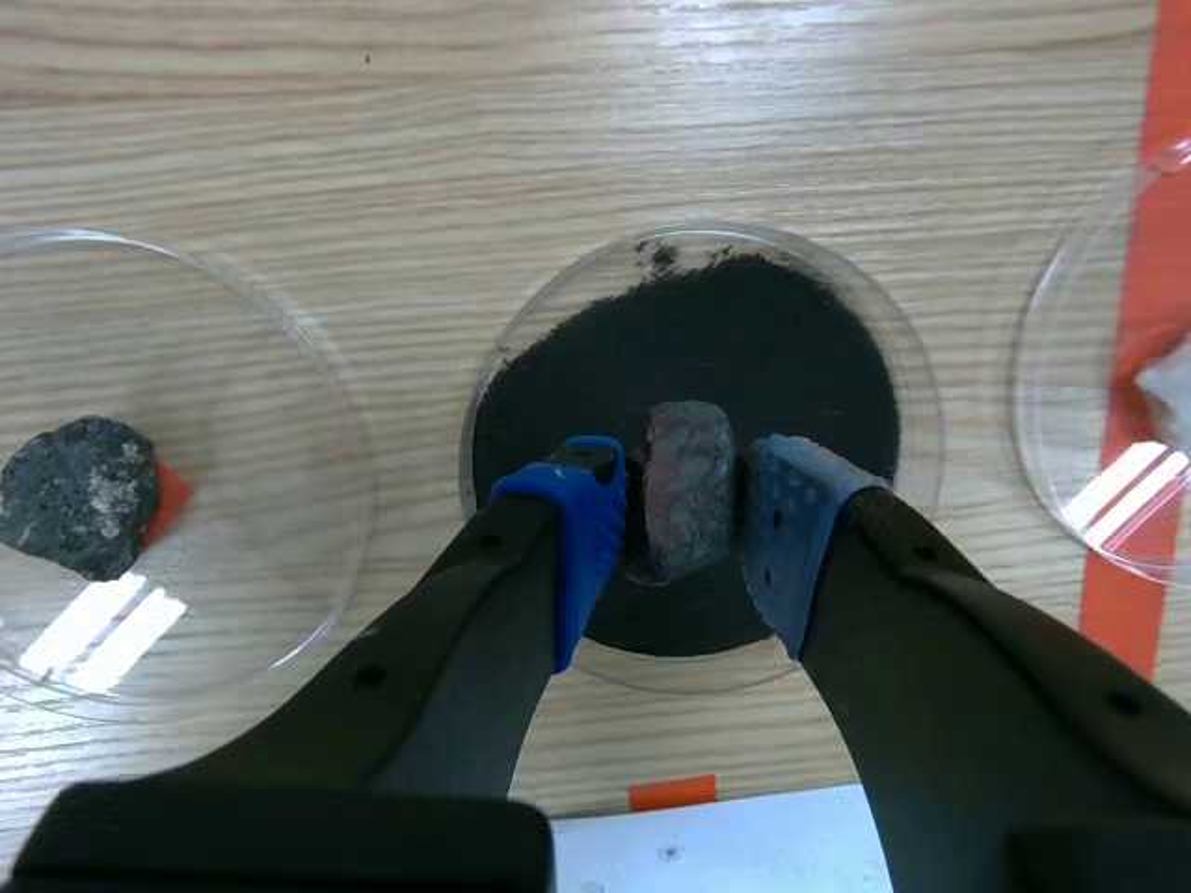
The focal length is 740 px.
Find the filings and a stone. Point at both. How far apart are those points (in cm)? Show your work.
Filings: at (745, 356), depth ≈ 14.5 cm
Stone: at (687, 488), depth ≈ 12.4 cm
Difference in the image plane ≈ 2.9 cm
Depth difference = 14.5 - 12.4 = 2.1 cm
Straight-line distance = √(difference in the image plane² + depth difference²) = √(2.9² + 2.1²) = 3.6 cm
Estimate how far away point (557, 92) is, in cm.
13.3
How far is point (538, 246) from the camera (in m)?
0.14
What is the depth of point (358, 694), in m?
0.07
